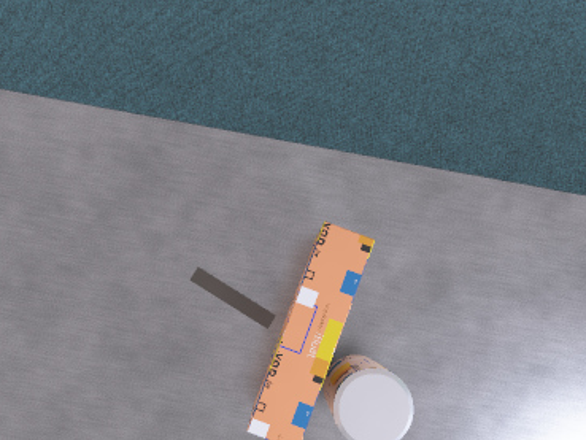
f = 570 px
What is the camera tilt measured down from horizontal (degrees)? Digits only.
82
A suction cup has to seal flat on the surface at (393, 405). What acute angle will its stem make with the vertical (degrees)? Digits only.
0
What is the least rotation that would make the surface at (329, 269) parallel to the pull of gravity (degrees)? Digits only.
90
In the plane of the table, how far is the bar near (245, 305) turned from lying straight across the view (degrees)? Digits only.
32
